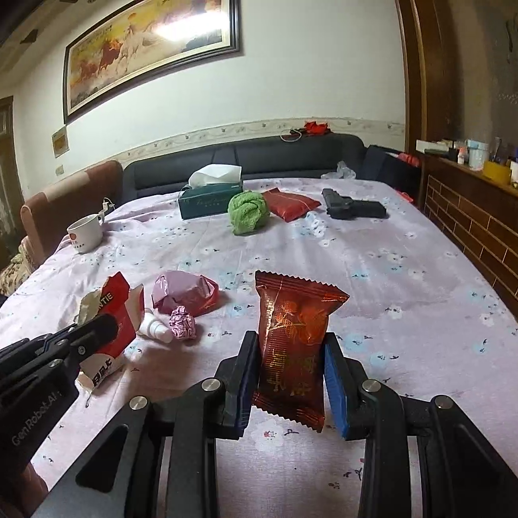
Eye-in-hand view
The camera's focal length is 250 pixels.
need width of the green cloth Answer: Approximately 0.065 m.
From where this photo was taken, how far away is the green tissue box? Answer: Depth: 0.475 m.
